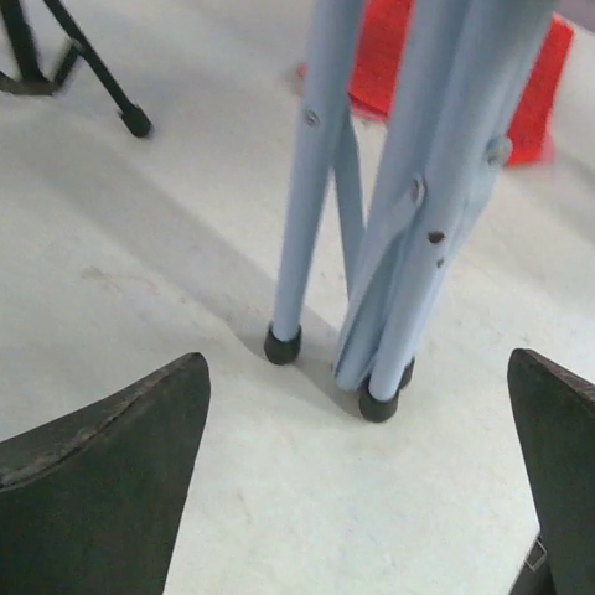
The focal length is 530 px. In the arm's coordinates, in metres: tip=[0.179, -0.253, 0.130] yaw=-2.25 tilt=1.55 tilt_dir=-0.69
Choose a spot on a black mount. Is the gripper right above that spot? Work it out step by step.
Black mount: at (35, 86)
Where the gripper would land: (306, 502)
Error right in the picture ≈ -0.191 m
Error up in the picture ≈ 0.239 m
Picture right, in the arm's axes = (cos(yaw), sin(yaw)) = (cos(-2.25), sin(-2.25)) = (-0.628, -0.778)
Picture up, in the arm's axes = (-sin(yaw), cos(yaw)) = (0.778, -0.628)
Move = error right · picture right + error up · picture up = -0.191 · (-0.628, -0.778) + 0.239 · (0.778, -0.628) = (0.306, -0.001) m
New position = tip + move = (0.179, -0.253) + (0.306, -0.001) = (0.485, -0.254) m
Length of the move = √(0.306² + (-0.001)²) = 0.306 m
Lined up (within 0.02 m)? 0.306 ≥ 0.02, so no
